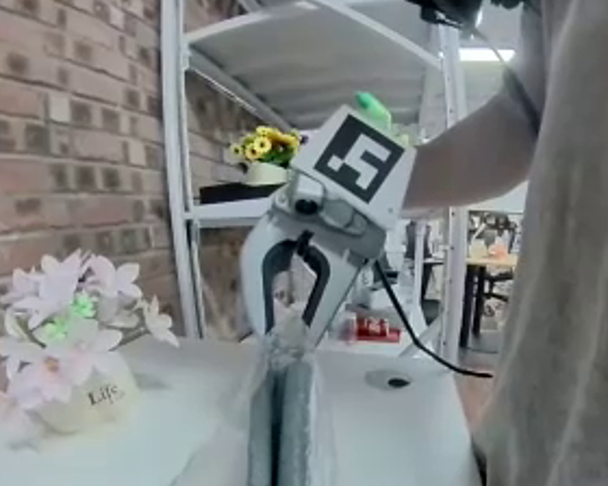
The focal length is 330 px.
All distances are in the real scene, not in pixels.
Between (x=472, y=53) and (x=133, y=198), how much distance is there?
3.320 meters

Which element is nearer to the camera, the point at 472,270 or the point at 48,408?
the point at 48,408

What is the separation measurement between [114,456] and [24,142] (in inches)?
19.01

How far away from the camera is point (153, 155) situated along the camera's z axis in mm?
717

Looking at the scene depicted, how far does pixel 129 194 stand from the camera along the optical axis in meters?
0.638

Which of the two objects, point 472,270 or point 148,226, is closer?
point 148,226

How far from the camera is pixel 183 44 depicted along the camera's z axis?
2.385 feet

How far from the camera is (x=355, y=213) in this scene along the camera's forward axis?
27.2 cm

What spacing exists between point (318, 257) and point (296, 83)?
3.155ft

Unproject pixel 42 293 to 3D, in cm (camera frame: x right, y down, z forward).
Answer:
(-26.5, 3.8, 27.3)

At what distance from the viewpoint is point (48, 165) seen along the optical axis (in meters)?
0.459

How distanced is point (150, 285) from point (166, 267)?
0.216ft

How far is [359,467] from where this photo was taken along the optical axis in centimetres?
24.5

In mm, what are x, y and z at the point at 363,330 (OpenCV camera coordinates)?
(189, 267, 985)

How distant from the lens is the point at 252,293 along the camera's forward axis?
0.261m

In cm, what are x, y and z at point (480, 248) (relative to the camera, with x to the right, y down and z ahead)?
(146.8, -0.5, 261.6)

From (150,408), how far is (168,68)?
2.356ft

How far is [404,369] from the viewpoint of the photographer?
45.1cm

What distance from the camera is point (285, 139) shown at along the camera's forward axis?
81.6cm

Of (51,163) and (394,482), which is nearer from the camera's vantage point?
(394,482)

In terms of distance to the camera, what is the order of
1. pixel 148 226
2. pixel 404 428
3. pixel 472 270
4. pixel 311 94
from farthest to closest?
1. pixel 472 270
2. pixel 311 94
3. pixel 148 226
4. pixel 404 428

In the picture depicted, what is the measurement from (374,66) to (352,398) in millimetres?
910

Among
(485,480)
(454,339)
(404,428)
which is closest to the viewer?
(485,480)
